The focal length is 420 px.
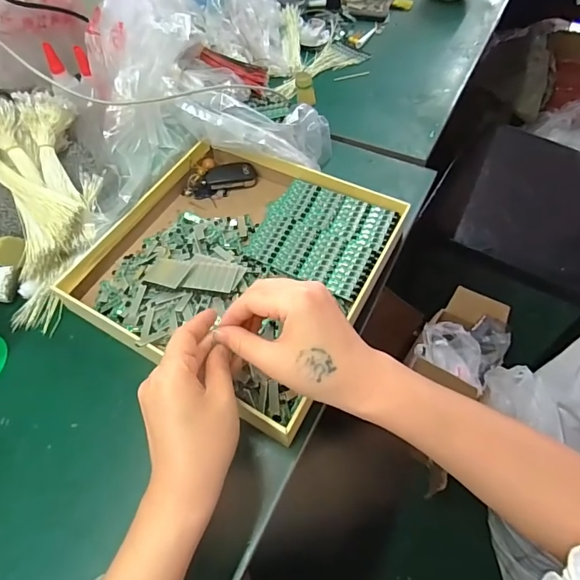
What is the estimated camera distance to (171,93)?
0.467m

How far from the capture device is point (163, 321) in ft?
1.356

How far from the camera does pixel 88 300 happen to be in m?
0.464

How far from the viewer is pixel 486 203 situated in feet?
3.221

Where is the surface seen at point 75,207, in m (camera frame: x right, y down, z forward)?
(-0.233, -0.091, 0.439)

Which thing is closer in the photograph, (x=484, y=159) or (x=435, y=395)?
(x=435, y=395)

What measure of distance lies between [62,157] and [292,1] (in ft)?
1.813

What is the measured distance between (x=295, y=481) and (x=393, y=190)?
822mm

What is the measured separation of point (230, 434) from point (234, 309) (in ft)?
0.283

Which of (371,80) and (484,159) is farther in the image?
(484,159)

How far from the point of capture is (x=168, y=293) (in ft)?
1.399

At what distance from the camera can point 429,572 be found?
93.8 cm

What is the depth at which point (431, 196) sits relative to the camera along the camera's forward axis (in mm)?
1048

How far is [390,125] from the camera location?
0.622 meters

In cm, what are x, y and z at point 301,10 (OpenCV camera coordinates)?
(2.2, -52.8, 75.1)

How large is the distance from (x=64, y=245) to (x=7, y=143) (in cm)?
13.3

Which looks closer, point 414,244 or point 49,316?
point 49,316

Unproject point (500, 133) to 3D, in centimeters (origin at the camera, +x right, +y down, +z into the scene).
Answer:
(53.6, -40.6, 108.5)

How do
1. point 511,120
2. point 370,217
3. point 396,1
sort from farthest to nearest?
point 511,120, point 396,1, point 370,217

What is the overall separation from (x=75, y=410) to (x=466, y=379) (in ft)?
2.006

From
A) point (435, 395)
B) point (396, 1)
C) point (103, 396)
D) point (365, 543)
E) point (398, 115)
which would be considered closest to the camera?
point (435, 395)

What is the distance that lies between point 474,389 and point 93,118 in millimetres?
692

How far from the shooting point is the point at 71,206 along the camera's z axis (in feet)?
1.435
